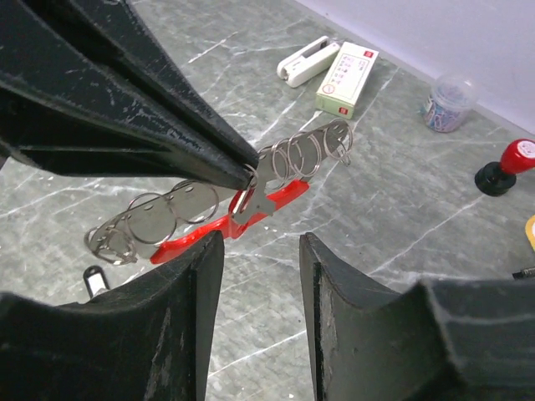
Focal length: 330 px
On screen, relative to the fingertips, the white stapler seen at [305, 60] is higher.
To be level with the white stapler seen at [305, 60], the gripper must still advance 390 millimetres.
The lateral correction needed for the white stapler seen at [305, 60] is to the right.
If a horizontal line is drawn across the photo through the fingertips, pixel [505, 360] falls below it.
